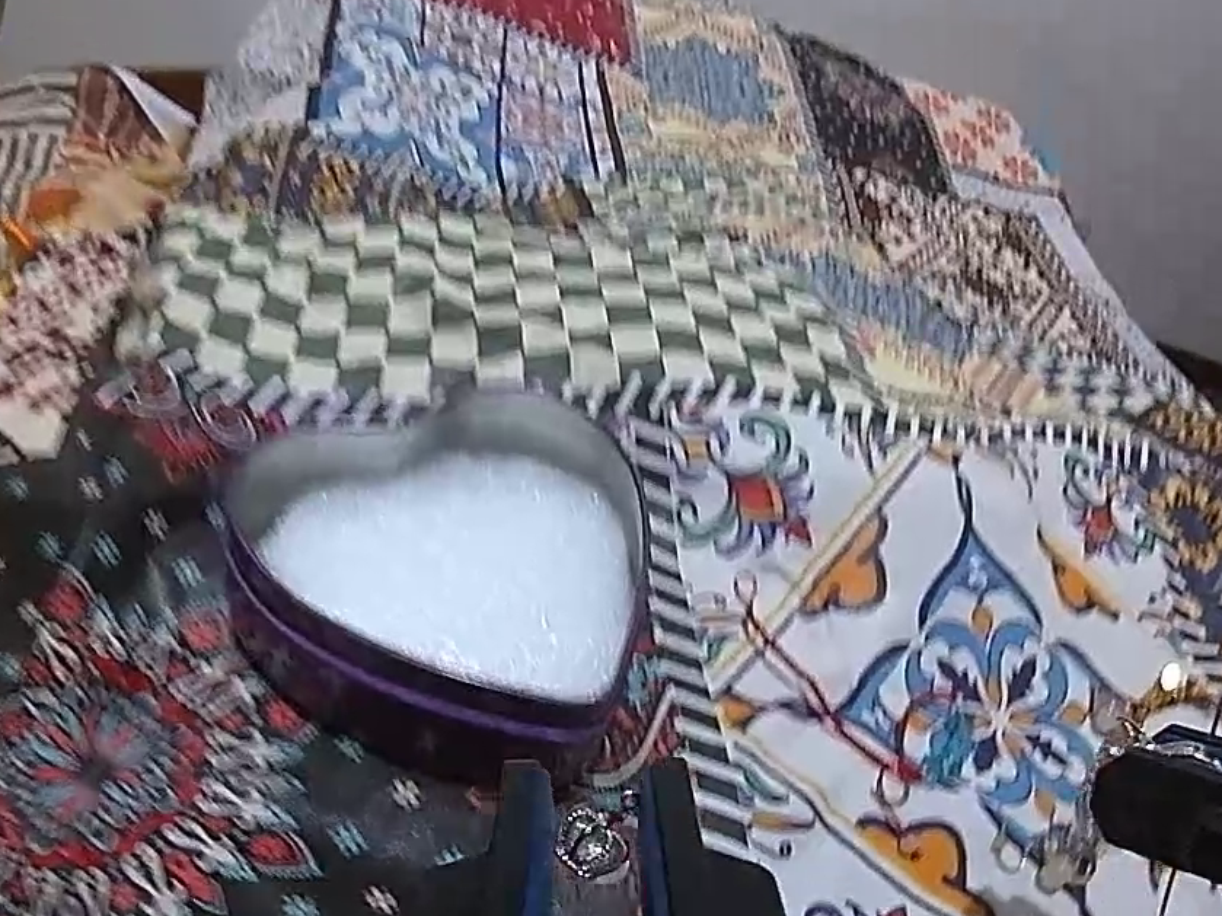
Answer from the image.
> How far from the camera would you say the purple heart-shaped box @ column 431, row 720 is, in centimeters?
Somewhere near 17.4 centimeters.
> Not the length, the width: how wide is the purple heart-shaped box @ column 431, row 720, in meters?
0.090 meters, roughly.
